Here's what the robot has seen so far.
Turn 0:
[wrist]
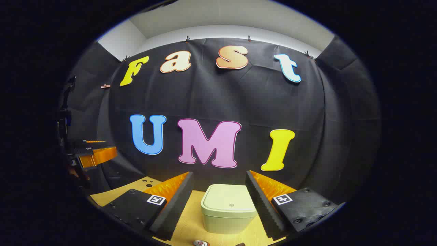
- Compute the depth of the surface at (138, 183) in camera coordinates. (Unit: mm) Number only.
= 611
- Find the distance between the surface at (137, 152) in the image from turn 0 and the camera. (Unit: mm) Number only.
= 640
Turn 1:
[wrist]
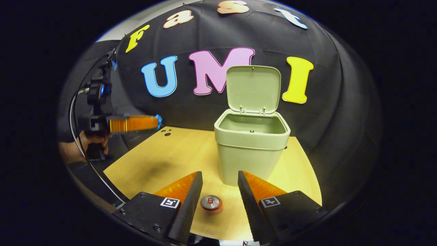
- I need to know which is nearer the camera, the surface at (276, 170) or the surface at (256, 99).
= surface at (256, 99)
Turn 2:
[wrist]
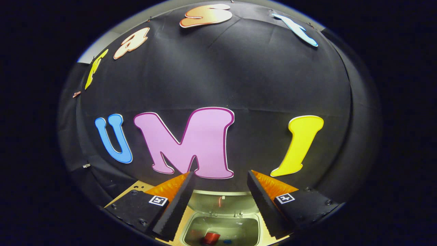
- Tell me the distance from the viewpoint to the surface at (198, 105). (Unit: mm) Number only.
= 288
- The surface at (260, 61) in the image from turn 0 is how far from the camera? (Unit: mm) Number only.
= 518
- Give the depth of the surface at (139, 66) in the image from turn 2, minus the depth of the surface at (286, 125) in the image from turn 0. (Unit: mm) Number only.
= -296
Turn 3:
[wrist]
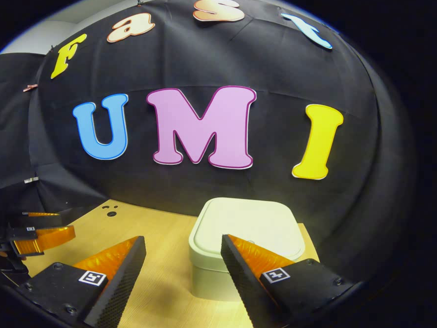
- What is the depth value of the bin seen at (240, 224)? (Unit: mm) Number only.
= 281
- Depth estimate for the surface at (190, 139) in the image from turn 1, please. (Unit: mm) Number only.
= 756
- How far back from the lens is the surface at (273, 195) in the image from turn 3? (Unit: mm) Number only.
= 585
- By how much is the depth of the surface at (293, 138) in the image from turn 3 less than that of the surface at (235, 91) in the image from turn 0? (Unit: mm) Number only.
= 79
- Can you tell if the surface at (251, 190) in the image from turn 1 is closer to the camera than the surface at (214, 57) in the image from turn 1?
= yes
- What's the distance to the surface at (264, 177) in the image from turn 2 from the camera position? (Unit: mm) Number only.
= 114
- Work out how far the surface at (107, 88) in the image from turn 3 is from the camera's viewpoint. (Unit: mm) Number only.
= 430
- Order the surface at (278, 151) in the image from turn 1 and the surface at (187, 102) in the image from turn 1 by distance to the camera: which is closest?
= surface at (278, 151) in the image from turn 1
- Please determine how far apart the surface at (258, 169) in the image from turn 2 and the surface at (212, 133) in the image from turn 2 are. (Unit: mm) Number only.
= 234
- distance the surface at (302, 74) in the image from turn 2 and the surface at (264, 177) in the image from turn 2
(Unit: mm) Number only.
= 343
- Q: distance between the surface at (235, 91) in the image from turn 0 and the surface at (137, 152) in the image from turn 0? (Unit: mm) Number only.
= 836
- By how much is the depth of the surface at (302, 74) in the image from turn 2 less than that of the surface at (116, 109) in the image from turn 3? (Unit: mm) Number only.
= 243
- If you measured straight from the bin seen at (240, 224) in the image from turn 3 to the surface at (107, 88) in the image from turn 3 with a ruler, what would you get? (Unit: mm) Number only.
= 671
